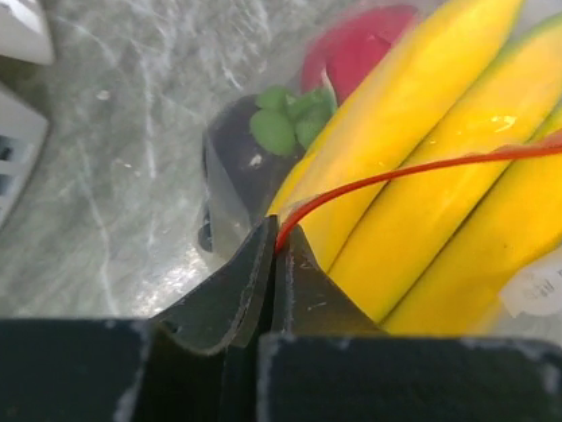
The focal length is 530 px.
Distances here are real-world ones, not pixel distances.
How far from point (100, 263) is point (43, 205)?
0.180ft

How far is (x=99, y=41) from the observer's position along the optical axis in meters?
0.358

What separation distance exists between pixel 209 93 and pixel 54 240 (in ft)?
0.465

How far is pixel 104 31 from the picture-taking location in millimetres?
358

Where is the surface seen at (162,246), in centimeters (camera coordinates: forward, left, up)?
(35.5, 7.8, -2.3)

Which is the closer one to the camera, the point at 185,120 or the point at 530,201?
the point at 530,201

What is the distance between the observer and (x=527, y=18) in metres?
0.198

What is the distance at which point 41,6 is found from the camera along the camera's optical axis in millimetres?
360

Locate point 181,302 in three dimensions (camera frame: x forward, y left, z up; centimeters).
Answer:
(9.0, 1.7, -1.5)

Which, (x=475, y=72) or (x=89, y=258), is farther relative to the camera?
(x=89, y=258)

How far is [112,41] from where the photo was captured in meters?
0.358

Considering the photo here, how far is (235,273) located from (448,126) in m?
0.121

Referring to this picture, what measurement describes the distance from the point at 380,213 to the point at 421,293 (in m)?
0.035

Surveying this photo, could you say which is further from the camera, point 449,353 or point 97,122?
point 97,122

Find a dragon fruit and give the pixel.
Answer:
[351, 46]

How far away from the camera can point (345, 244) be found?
202mm

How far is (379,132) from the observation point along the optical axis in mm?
191

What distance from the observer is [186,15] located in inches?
14.02
